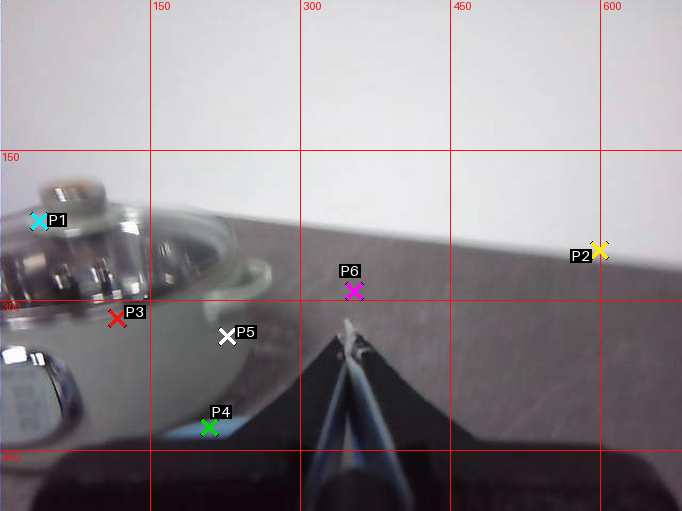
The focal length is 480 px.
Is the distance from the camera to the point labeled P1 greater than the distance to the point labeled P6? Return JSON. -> {"value": false}
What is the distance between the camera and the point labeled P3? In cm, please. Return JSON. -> {"value_cm": 30.9}
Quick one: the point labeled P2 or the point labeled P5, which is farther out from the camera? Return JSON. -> {"value": "point labeled P2"}
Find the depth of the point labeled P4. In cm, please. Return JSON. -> {"value_cm": 31.9}
